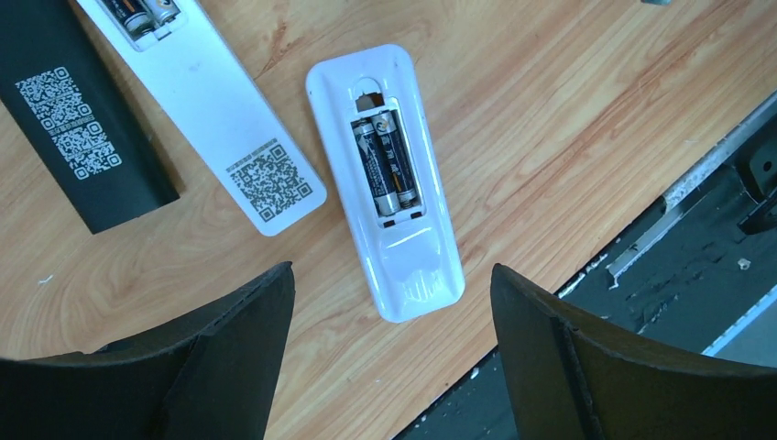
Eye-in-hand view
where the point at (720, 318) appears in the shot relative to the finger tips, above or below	below
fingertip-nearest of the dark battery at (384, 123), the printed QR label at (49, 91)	the dark battery
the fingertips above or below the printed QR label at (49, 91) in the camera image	below
